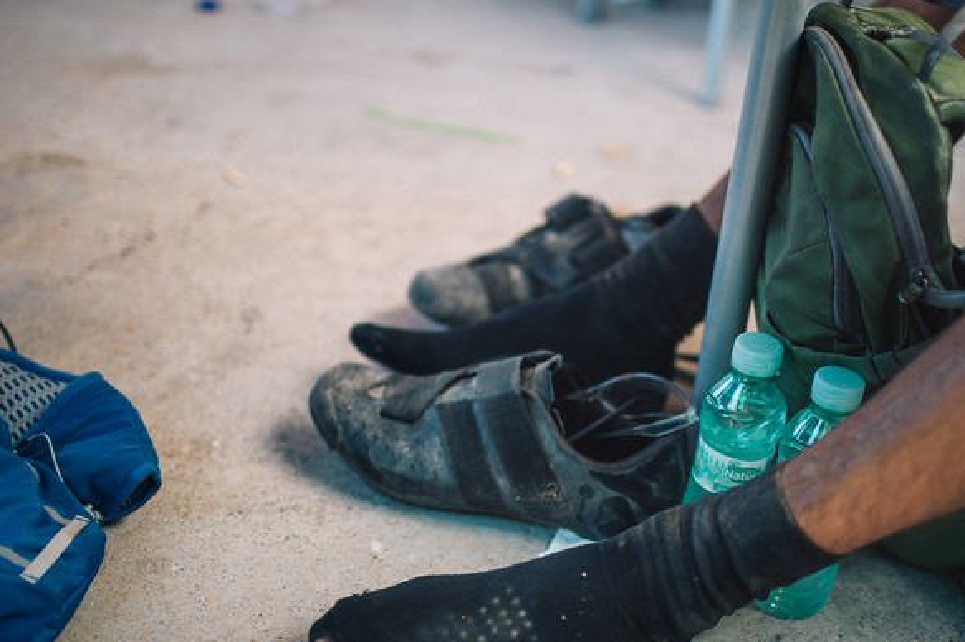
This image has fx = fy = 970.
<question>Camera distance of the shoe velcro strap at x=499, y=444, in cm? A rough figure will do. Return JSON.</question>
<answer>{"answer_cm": 74}</answer>
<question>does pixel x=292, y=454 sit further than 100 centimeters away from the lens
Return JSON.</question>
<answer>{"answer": false}</answer>
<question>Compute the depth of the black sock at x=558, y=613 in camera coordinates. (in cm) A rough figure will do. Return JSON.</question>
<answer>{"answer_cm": 65}</answer>
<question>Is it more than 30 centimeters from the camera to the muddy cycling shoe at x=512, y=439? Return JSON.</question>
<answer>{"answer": true}</answer>
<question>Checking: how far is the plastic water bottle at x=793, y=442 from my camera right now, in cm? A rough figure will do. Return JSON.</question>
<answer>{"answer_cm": 72}</answer>
